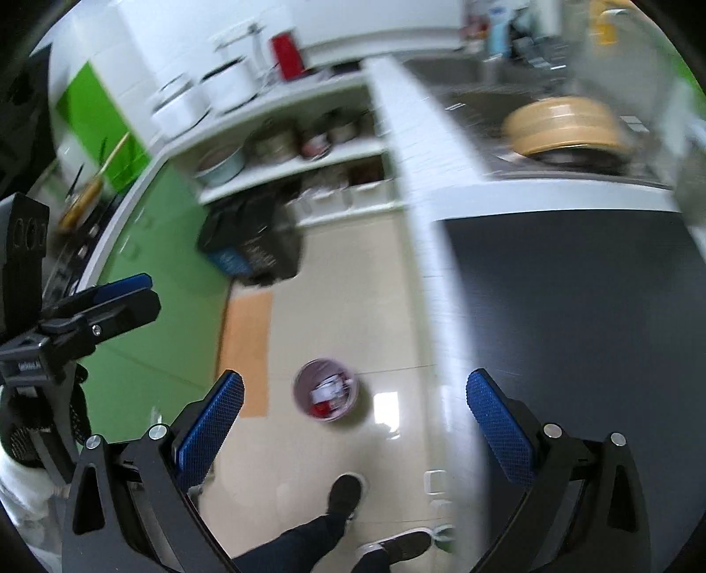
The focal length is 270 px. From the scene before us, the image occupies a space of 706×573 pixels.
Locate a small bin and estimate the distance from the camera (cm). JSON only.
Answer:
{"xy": [326, 390], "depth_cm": 96.2}

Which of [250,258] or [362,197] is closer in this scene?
[250,258]

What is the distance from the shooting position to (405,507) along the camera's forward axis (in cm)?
73.2

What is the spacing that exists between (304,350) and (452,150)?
0.990m

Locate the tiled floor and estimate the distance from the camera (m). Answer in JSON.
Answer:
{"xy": [344, 282], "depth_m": 1.237}

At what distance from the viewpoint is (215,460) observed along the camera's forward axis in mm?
950

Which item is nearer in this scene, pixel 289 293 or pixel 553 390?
pixel 553 390

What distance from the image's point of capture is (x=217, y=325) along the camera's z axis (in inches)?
48.17

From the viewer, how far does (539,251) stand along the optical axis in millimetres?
189

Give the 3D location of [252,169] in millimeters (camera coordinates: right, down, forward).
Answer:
(-512, -649, 1168)

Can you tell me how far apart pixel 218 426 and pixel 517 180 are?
0.325 meters

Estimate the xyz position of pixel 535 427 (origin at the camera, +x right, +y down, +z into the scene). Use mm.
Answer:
(57, 41, 65)

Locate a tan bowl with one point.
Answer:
(564, 125)

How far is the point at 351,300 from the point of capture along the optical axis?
46.60 inches

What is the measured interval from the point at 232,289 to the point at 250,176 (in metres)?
0.620

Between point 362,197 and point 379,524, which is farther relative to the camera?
point 362,197

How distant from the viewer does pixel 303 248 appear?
140.4cm

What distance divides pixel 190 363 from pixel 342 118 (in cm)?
127.1

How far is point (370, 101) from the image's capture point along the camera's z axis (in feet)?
3.337

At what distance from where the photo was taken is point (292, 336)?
3.828ft
